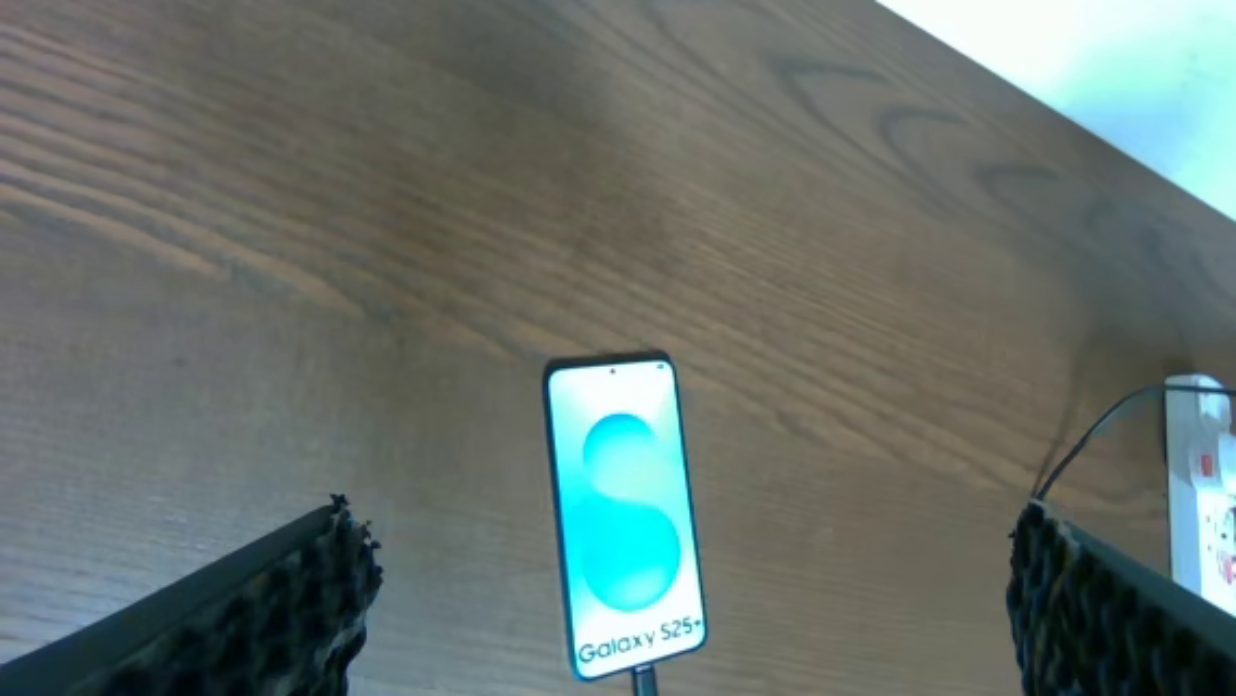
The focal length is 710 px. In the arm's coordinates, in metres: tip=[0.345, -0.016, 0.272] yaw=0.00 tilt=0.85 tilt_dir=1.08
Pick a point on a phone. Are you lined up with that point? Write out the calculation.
Phone: at (619, 467)
Where the gripper would land if lowered straight down: (418, 512)
Gap right in the picture ~ 0.097 m
Gap up in the picture ~ 0.024 m
Picture right, in the arm's axes = (cos(yaw), sin(yaw)) = (cos(0.00), sin(0.00)) = (1.000, 0.000)
Picture up, in the arm's axes = (-sin(yaw), cos(yaw)) = (0.000, 1.000)
Move = gap right * picture right + gap up * picture up = 0.097 * (1.000, 0.000) + 0.024 * (0.000, 1.000) = (0.097, 0.024) m
New position = tip + move = (0.345, -0.016) + (0.097, 0.024) = (0.442, 0.008) m
Length of the move = sqrt(0.097**2 + 0.024**2) = 0.100 m
Lined up (within 0.02 m)? 0.100 >= 0.02, so no
